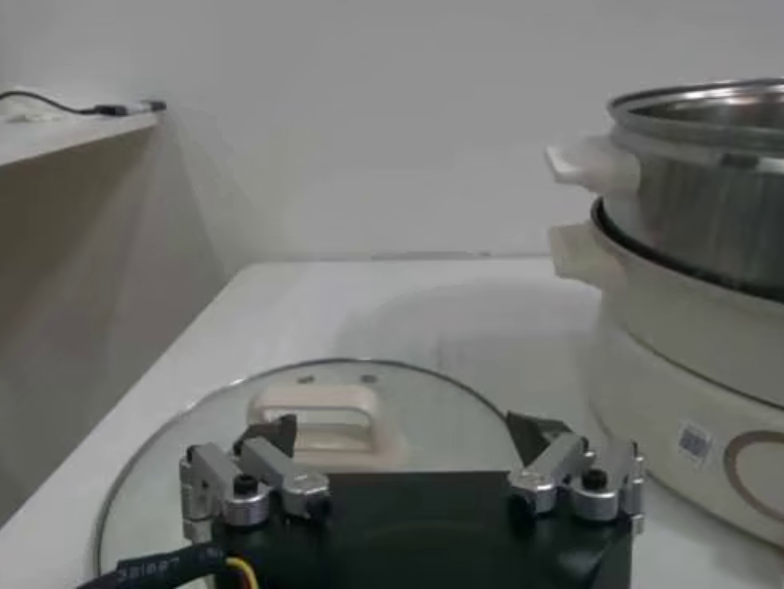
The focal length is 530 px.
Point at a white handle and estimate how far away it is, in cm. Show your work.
Location: (589, 164)
Edge pixels: (551, 166), (639, 166)
Apparent span = 639 - 551 = 88 px
Physical span ≈ 4.8 cm
Distance from the camera = focal length · physical span / apparent span = 530 · 4.8 / 88 = 28.9 cm
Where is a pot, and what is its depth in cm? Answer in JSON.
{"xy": [732, 170], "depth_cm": 23.3}
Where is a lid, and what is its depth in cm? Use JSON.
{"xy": [452, 432], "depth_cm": 38.9}
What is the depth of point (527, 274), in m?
0.642
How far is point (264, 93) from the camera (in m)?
0.651
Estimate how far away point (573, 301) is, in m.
0.569
